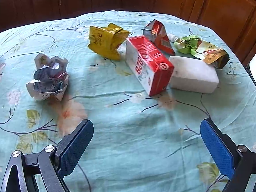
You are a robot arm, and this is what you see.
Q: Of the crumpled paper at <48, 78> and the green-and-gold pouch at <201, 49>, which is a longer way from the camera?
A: the green-and-gold pouch
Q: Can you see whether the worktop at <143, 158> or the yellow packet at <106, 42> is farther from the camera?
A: the yellow packet
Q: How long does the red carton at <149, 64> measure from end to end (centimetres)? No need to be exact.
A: ~9 centimeters
